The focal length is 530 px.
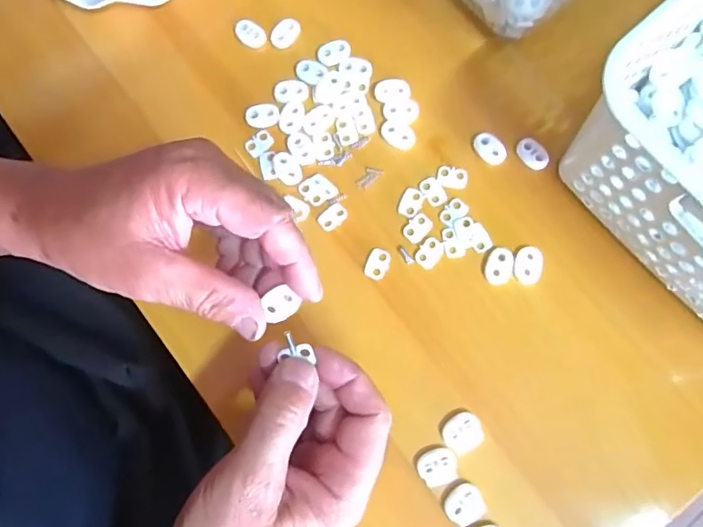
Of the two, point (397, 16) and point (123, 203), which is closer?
point (123, 203)

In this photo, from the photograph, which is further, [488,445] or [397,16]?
[397,16]

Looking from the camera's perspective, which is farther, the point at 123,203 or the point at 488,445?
the point at 488,445

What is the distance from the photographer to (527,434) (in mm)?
314

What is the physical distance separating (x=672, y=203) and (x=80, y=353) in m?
0.376

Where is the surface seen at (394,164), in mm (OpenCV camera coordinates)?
(28, -65, 343)

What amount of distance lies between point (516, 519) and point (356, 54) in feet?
1.008

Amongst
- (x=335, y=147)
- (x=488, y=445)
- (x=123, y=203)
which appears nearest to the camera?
(x=123, y=203)

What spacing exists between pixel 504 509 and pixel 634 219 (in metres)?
0.179

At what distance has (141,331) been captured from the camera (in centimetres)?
38.7

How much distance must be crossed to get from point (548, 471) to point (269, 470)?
17.6cm

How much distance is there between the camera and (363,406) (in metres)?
0.252

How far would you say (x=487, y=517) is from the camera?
299 mm

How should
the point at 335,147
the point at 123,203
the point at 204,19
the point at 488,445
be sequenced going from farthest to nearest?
the point at 204,19 > the point at 335,147 > the point at 488,445 > the point at 123,203

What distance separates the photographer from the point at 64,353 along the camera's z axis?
37.1cm

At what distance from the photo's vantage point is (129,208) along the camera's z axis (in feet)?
0.739

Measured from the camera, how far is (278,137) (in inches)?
13.80

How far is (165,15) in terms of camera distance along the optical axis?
1.249 ft

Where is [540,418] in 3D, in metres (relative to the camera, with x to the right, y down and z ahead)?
(0.113, 0.093, 0.316)

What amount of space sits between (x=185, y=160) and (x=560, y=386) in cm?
24.7

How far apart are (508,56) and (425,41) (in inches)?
2.26

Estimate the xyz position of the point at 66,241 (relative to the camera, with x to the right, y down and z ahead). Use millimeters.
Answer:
(-126, -10, 233)

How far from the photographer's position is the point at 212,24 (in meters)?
0.386
